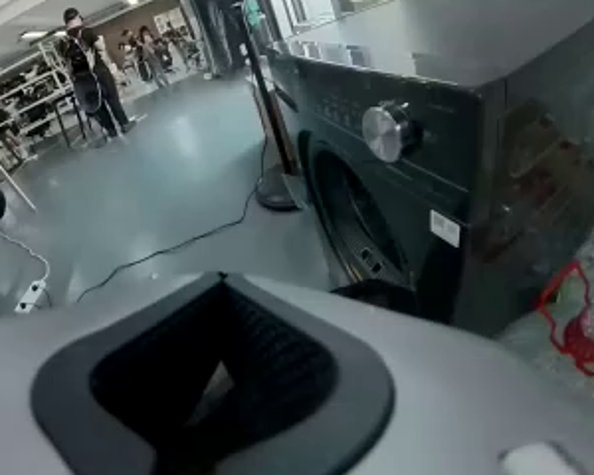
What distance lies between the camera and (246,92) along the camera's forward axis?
9.783 ft

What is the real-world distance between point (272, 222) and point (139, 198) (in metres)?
1.074

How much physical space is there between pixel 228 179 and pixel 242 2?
1088 millimetres

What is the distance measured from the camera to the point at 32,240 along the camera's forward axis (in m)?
1.764

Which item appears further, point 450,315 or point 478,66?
point 450,315

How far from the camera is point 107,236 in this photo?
166.2 centimetres

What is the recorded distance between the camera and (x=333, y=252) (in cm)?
89.6

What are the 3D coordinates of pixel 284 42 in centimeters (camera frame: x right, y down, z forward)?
(-1.1, -40.1, 53.6)

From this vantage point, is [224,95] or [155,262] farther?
[224,95]

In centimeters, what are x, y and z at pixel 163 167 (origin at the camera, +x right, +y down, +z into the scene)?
(-105.3, -51.9, 216.9)

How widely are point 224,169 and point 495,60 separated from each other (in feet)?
6.052

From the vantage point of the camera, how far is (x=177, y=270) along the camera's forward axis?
1.366 m

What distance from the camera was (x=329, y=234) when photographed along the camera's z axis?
2.887 feet

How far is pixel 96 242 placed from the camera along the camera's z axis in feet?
5.344

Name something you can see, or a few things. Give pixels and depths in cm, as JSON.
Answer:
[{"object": "washing machine", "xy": [458, 135], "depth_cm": 22.9}]

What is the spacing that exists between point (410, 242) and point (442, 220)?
0.291 ft

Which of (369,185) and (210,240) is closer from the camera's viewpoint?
(369,185)

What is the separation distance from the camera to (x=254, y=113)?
245.1cm
